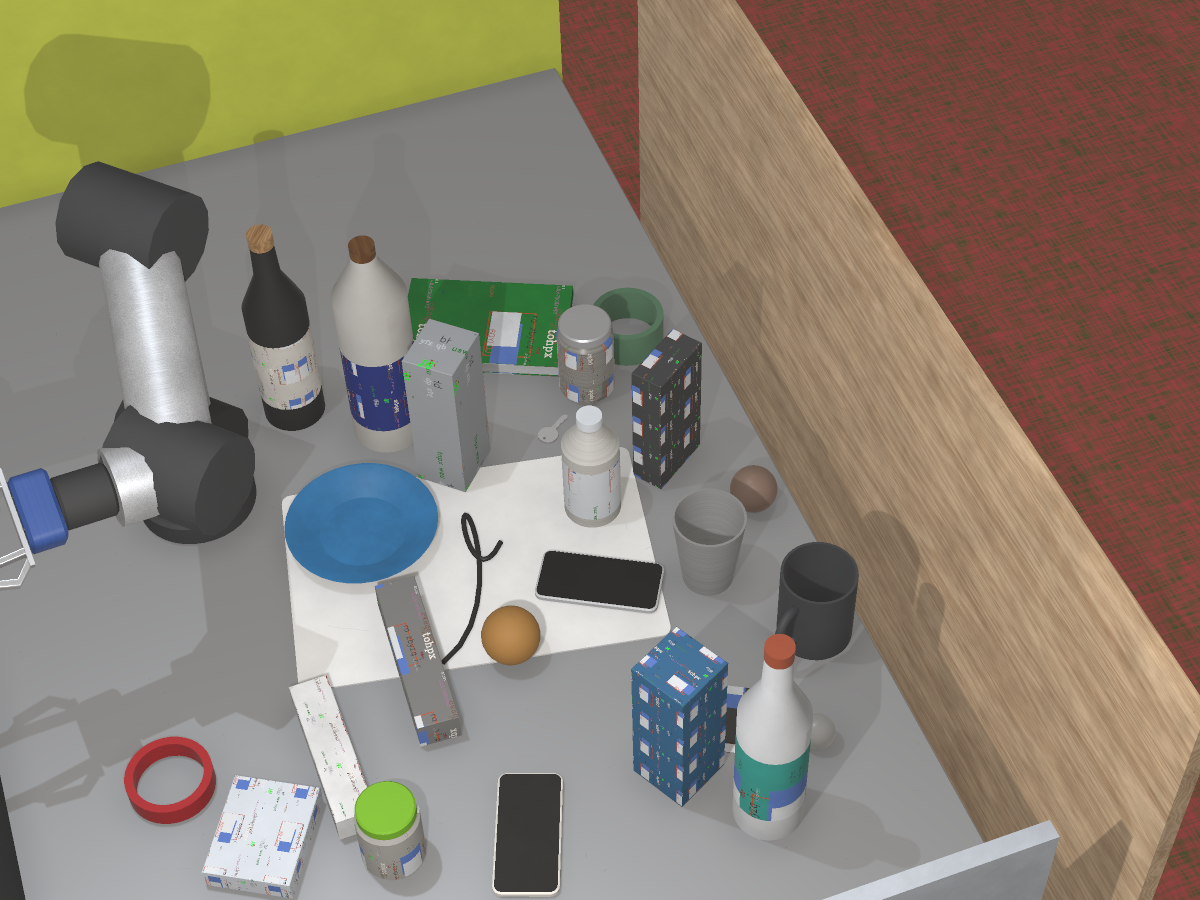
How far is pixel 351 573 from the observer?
2.39m

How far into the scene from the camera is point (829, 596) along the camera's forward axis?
2351 millimetres

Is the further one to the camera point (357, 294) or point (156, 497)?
point (357, 294)

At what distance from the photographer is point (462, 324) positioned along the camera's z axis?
103.94 inches

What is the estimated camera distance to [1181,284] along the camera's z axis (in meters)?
3.65

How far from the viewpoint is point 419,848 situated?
212.8 cm

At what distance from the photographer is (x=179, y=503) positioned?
2036mm

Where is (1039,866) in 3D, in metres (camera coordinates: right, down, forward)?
(0.431, 0.408, 2.013)

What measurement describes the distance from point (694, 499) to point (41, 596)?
0.77m

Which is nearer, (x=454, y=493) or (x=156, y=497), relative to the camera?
(x=156, y=497)

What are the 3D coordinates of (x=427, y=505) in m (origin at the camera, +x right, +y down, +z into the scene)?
(-0.205, 0.066, 2.444)

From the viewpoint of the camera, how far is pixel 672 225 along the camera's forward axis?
10.324 ft

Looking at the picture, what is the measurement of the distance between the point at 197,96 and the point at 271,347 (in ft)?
1.79

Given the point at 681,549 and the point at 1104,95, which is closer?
the point at 681,549

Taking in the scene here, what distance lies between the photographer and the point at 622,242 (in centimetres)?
275.7

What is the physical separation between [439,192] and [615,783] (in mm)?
973

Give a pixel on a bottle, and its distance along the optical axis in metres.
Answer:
(772, 747), 2.027 metres

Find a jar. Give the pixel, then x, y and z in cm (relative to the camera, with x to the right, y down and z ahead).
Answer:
(585, 354), at (-1.8, -11.6, 249.5)

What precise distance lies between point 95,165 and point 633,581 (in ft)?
2.49
